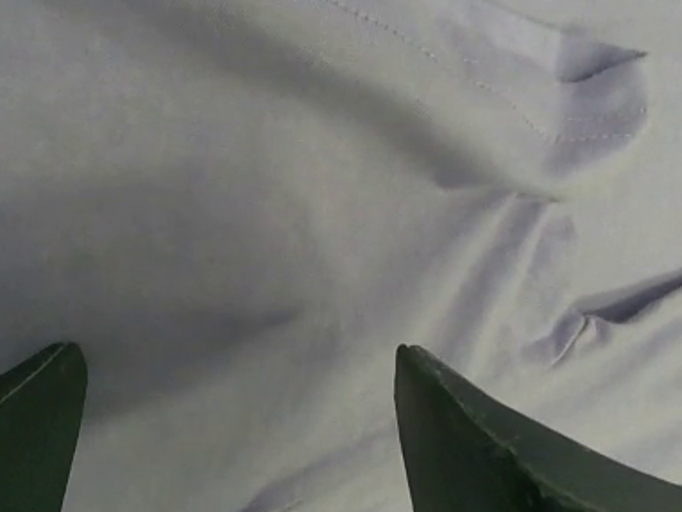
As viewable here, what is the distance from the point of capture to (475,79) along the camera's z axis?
17.4 centimetres

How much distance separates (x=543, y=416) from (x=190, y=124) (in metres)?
0.147

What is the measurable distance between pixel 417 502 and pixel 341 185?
0.240ft

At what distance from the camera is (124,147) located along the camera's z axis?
140mm

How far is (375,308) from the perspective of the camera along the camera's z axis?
0.183m

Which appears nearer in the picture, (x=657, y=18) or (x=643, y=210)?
(x=657, y=18)

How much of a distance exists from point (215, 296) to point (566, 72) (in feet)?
0.355

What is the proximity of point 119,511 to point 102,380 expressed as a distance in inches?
1.43

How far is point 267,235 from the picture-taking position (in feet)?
0.529

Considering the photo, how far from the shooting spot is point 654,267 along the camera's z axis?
0.748ft

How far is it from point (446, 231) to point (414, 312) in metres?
0.023

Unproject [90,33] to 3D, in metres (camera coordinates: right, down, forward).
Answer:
(-0.048, -0.043, 0.130)

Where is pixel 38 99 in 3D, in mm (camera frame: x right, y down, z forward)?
(-58, -30, 129)

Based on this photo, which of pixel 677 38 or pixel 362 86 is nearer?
pixel 362 86

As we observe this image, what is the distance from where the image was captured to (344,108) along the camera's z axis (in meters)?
0.160

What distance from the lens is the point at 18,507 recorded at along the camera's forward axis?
105 mm

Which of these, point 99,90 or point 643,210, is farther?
point 643,210

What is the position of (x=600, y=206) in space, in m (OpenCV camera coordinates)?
(0.074, -0.014, 0.208)

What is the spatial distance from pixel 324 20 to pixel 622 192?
0.109m

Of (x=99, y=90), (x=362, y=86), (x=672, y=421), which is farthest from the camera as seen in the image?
(x=672, y=421)

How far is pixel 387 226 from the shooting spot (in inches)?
6.94

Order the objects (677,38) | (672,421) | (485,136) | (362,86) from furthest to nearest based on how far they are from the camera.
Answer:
(672,421) > (677,38) > (485,136) > (362,86)

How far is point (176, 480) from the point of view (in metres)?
0.171
